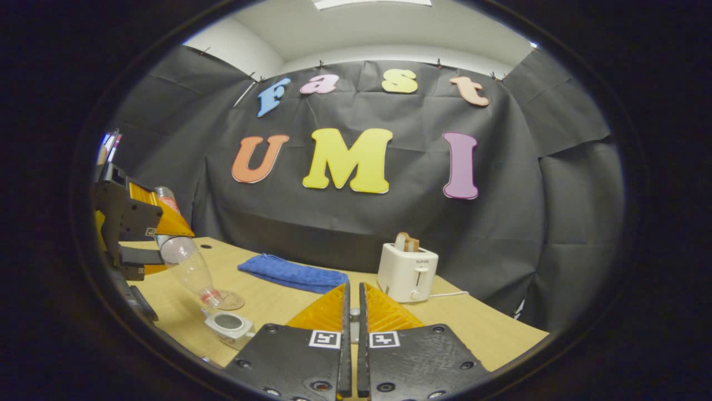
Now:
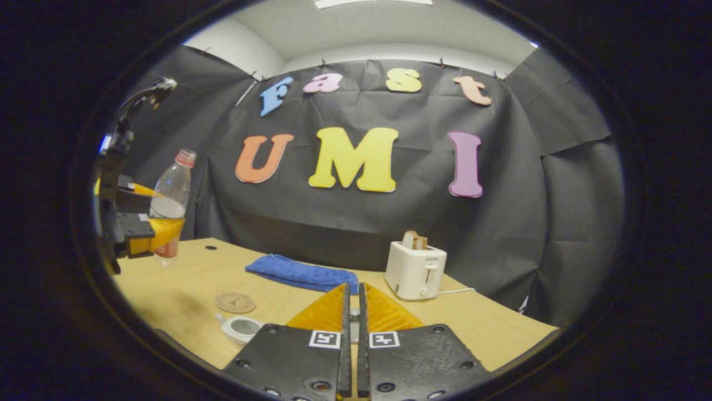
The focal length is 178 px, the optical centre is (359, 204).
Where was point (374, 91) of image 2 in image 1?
[370, 92]
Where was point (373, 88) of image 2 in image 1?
[369, 89]
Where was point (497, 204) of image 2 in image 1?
[493, 206]
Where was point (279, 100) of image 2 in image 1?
[276, 101]
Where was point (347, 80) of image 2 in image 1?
[344, 81]
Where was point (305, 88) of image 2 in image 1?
[301, 89]
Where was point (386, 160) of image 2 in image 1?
[380, 161]
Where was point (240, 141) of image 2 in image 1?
[237, 142]
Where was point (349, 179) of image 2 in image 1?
[342, 180]
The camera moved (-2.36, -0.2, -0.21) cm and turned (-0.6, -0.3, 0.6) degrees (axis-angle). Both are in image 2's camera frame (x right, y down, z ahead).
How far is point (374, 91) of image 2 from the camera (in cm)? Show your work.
Match in image 1: (370, 92)
Lens distortion: too large to triangulate
Depth by eye ≈ 74.5 cm
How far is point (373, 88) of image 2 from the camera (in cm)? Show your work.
Match in image 1: (369, 89)
Lens distortion: too large to triangulate
Depth by eye ≈ 74.9 cm
